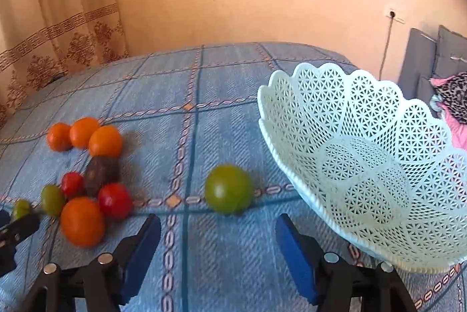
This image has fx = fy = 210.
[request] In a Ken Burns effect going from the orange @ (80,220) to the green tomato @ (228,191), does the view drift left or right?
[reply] right
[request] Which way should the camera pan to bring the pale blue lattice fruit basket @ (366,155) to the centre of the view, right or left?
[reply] right
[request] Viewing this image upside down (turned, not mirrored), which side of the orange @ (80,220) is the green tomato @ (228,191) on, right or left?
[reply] left
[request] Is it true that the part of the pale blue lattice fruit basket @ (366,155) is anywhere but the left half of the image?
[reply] yes
